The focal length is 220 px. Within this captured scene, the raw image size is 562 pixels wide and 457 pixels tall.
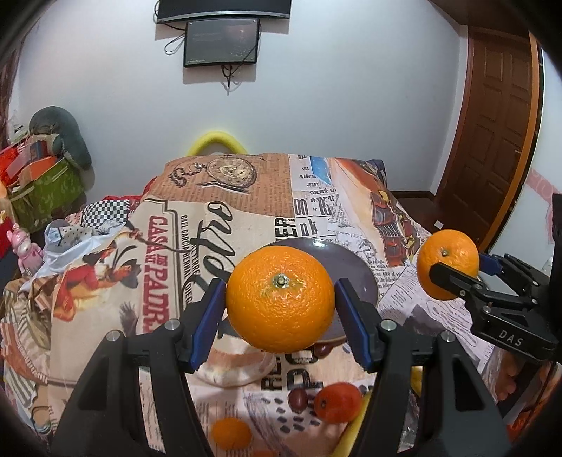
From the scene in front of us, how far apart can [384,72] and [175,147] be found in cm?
147.0

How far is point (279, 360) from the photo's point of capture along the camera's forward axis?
21.0 cm

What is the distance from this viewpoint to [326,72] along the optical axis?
105.0 cm

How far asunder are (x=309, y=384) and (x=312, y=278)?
0.167 metres

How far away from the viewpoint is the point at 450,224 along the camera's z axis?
1566mm

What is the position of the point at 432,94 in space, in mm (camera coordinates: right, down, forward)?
(1274, -1117, 1231)

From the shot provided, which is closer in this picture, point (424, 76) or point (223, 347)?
point (223, 347)

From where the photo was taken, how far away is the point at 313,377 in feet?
0.644

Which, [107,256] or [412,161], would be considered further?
[412,161]

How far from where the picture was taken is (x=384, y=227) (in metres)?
0.443

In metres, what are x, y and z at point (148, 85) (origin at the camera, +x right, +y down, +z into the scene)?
(-0.740, -0.782, 0.836)

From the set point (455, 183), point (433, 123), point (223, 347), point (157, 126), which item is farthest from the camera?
point (455, 183)

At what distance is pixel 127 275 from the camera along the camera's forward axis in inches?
9.57

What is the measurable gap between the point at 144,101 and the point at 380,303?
136.8 cm

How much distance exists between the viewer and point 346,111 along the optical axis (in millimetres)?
1236

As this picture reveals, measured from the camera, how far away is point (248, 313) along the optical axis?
0.315 feet

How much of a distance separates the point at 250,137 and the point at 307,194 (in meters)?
0.866
